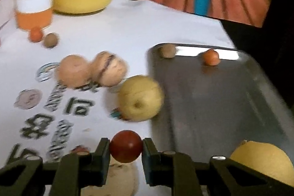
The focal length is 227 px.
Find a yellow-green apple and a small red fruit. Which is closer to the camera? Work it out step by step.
Yellow-green apple: at (140, 98), depth ≈ 24.0 cm
Small red fruit: at (126, 146), depth ≈ 14.4 cm
Compare the depths: 14.4 < 24.0
Answer: small red fruit
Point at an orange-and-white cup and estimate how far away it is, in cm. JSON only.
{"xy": [33, 7], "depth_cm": 40.4}
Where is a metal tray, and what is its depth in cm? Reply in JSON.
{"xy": [230, 109], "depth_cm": 30.1}
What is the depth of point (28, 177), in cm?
7.8
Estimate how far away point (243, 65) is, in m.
0.39
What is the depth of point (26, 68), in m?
0.34
